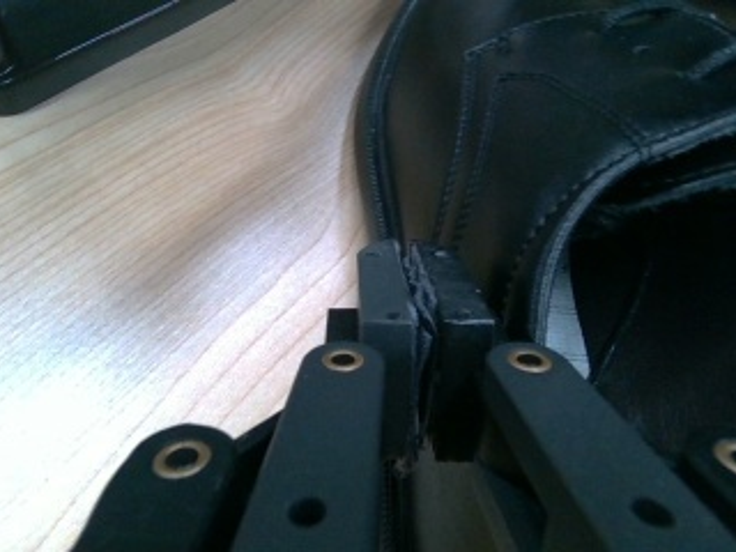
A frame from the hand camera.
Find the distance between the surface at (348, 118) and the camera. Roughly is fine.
19cm
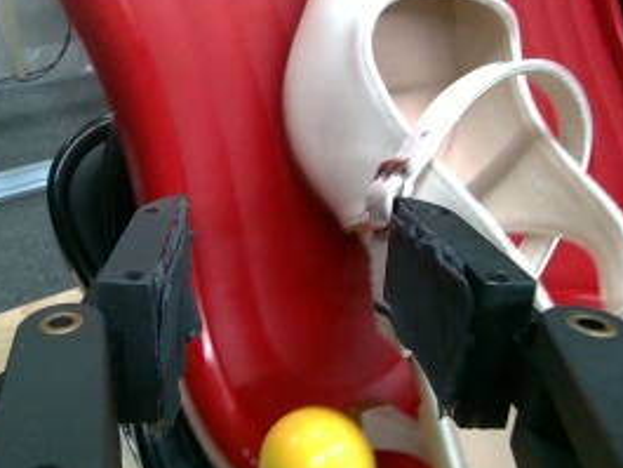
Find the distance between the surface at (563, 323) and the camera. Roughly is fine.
7cm
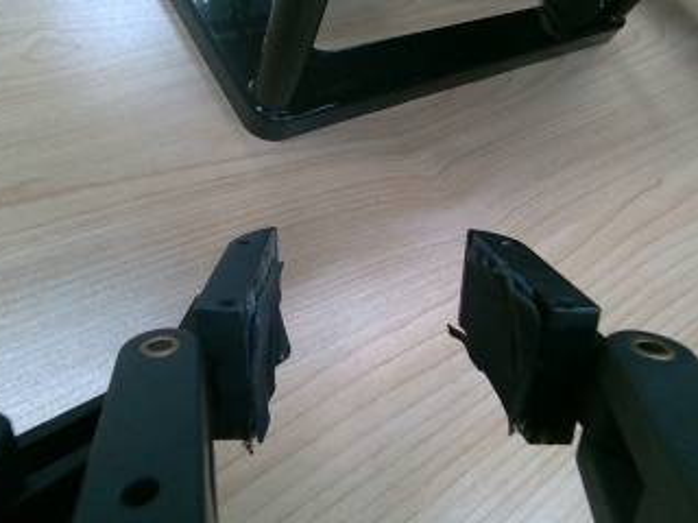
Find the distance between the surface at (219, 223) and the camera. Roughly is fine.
17cm
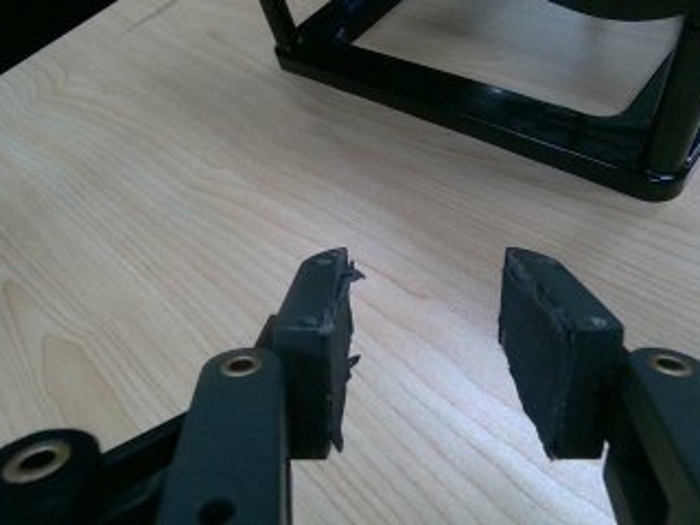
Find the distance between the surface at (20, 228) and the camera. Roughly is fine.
31cm
